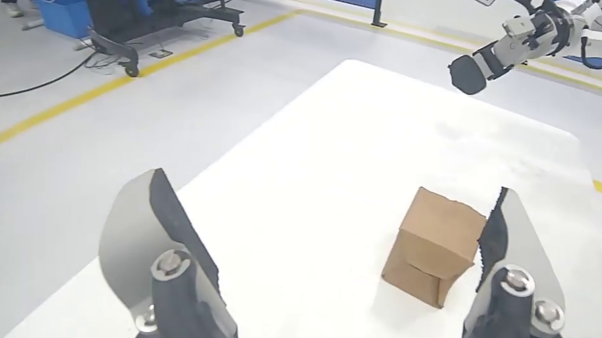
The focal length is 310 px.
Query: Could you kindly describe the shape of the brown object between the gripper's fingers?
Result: It is roughly a cuboid, like a small box.
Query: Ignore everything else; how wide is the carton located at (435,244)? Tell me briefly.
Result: Just about 7.3 cm.
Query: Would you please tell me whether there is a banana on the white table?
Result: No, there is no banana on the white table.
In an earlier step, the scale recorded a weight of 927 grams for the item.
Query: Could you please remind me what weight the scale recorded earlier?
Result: The scale recorded a weight of 927 grams.
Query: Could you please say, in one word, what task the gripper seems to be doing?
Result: Grasping
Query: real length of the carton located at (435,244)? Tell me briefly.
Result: Probably 11.6 cm.
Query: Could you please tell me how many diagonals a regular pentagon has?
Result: A regular pentagon has five diagonals.
